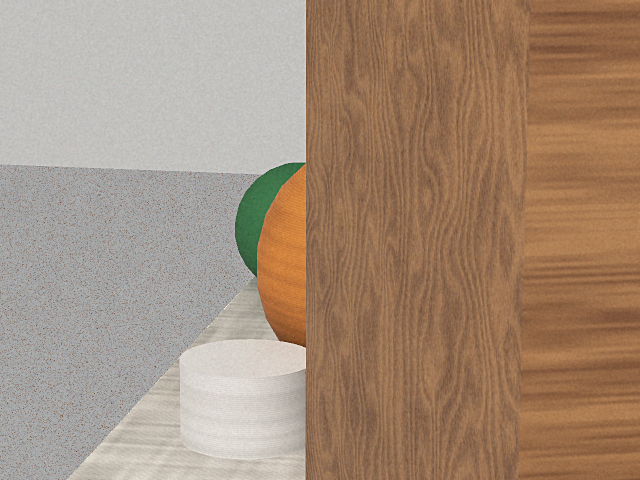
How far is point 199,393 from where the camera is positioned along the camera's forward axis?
0.47 metres

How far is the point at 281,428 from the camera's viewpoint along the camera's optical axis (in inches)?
18.66

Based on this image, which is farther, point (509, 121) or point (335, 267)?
point (335, 267)

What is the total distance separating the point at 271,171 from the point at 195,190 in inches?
169.50

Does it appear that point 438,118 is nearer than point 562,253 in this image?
No

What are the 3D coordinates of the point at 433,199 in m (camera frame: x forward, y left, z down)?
(0.273, -0.016, -0.006)

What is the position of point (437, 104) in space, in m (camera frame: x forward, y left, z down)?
(0.269, -0.016, -0.019)

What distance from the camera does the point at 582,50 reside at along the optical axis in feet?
0.73

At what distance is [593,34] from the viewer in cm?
22.2

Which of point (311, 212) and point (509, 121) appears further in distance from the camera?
point (311, 212)

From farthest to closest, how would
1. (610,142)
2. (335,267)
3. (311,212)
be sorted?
1. (311,212)
2. (335,267)
3. (610,142)

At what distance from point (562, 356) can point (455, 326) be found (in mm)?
34

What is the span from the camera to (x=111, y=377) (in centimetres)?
333.5

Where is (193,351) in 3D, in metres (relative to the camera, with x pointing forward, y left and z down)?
(0.491, 0.032, 0.028)

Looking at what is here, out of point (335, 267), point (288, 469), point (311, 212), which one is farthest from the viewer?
point (288, 469)

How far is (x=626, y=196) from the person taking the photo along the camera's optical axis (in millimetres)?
227

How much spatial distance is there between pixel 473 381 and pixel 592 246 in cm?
3.3

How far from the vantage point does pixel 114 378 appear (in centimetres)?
332.9

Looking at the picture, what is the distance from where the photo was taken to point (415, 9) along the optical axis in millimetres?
281

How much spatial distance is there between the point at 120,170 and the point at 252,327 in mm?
4616

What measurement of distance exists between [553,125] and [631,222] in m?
0.01

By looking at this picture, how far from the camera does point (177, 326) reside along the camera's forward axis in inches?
143.95

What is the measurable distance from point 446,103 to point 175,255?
3971 mm
